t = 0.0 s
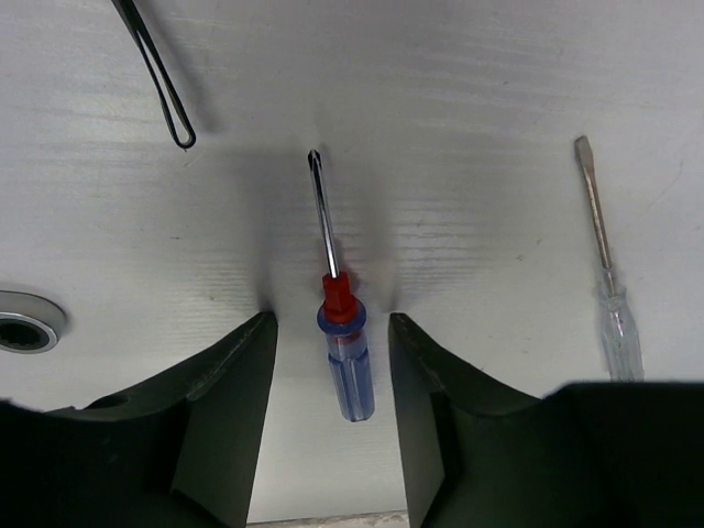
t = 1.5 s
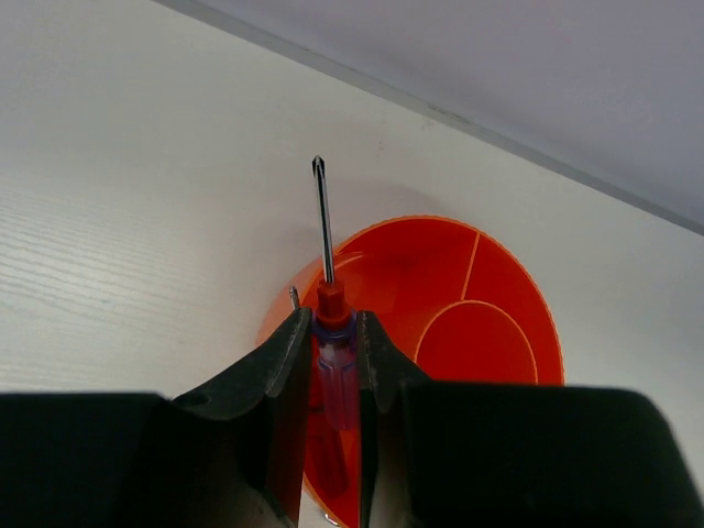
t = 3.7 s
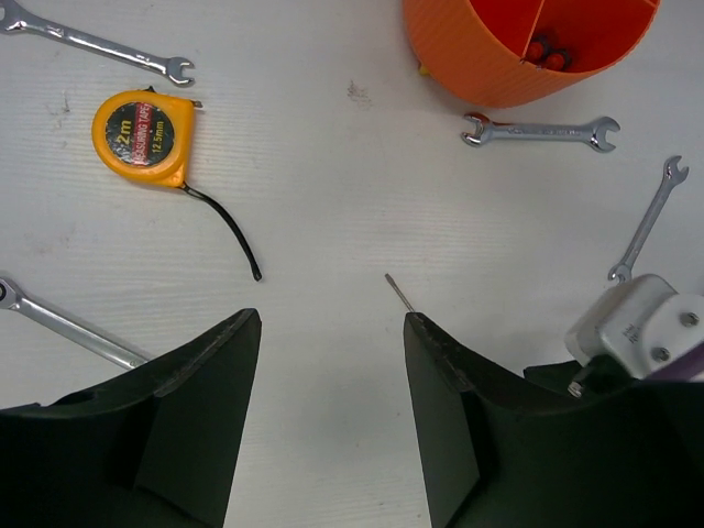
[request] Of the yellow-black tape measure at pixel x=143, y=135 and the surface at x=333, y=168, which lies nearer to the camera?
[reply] the yellow-black tape measure at pixel x=143, y=135
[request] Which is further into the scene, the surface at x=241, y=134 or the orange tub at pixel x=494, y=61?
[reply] the surface at x=241, y=134
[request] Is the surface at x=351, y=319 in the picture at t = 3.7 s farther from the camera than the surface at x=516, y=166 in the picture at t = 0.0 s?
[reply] yes
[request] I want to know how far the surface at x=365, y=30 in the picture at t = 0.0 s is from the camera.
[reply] 8.6cm
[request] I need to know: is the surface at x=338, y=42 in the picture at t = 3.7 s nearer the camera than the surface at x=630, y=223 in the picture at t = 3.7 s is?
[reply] yes
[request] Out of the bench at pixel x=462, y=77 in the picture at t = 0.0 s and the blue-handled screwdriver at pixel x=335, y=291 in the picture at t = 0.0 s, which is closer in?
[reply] the bench
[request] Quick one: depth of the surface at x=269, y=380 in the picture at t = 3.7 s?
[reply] 30.9cm
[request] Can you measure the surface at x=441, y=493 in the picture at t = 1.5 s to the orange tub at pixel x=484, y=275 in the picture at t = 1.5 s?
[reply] 21.4cm
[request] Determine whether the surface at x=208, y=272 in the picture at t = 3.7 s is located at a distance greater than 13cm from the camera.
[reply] yes
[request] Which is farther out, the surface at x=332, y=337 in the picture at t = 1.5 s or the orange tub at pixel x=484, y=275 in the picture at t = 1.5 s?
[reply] the orange tub at pixel x=484, y=275 in the picture at t = 1.5 s
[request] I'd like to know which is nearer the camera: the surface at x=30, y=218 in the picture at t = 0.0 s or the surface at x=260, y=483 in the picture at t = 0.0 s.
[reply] the surface at x=30, y=218 in the picture at t = 0.0 s
